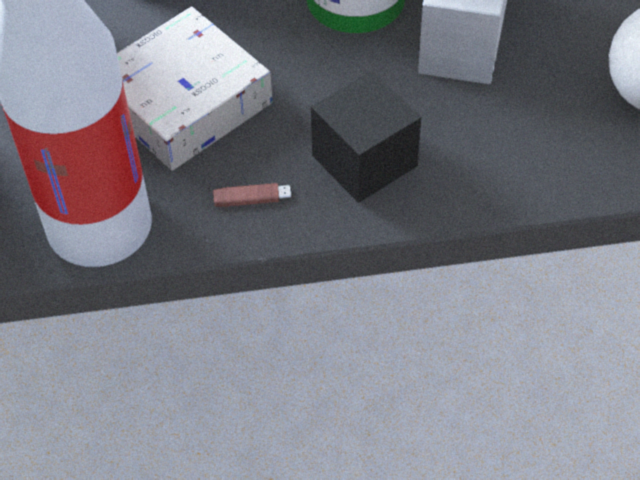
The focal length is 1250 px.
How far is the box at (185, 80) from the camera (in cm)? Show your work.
True size ≈ 7.9 cm
Edges: (152, 31), (223, 135)
Size in pixels = √((223 - 152)² + (135 - 31)²) = 126 px
Distance from the camera = focal length · true size / size in pixels = 1250 · 7.9 / 126 = 78.4 cm
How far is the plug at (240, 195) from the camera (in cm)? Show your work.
True size ≈ 4.4 cm
Edges: (214, 198), (290, 191)
Size in pixels = √((290 - 214)² + (198 - 191)²) = 76 px
Distance from the camera = focal length · true size / size in pixels = 1250 · 4.4 / 76 = 72.4 cm
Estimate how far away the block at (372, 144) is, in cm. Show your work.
True size ≈ 6.2 cm
Edges: (338, 90), (394, 180)
Size in pixels = √((394 - 338)² + (180 - 90)²) = 106 px
Distance from the camera = focal length · true size / size in pixels = 1250 · 6.2 / 106 = 73.1 cm
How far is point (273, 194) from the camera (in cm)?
71.3
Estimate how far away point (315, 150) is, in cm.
72.7
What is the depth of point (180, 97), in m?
0.726
